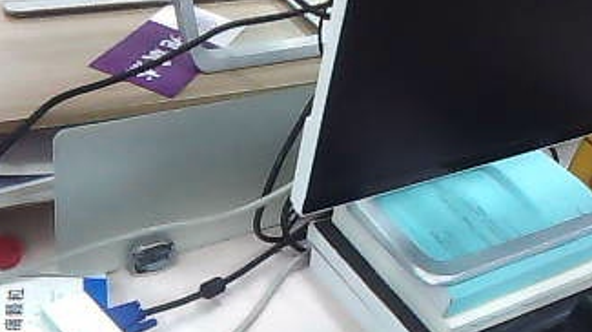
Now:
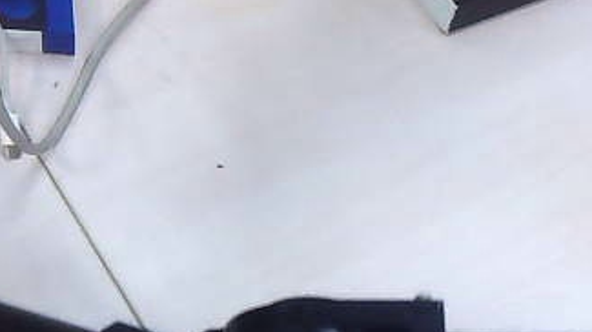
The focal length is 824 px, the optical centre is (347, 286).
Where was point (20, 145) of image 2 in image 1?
out of view
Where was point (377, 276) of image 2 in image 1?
out of view
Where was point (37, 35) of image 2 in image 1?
out of view
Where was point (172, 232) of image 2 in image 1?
out of view
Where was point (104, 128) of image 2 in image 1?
out of view
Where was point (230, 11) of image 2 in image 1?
out of view
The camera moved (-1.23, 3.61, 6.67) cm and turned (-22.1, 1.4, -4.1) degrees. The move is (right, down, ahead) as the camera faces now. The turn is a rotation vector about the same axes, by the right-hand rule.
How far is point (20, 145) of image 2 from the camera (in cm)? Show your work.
Same point in image 1: out of view, so can't triangulate
Estimated depth ≈ 50.3 cm
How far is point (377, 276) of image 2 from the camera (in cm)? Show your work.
Same point in image 1: out of view, so can't triangulate
Estimated depth ≈ 55.0 cm
